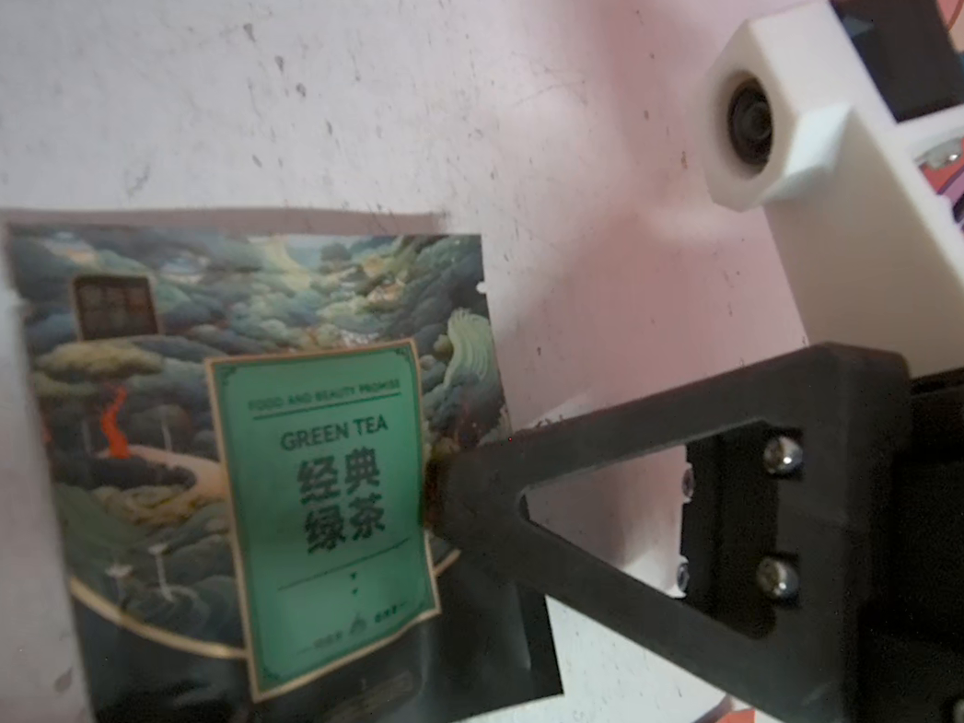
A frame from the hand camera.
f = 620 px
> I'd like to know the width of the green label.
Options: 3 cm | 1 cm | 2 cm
3 cm
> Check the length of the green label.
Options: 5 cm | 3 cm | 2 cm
5 cm
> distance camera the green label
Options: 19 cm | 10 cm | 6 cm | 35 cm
10 cm
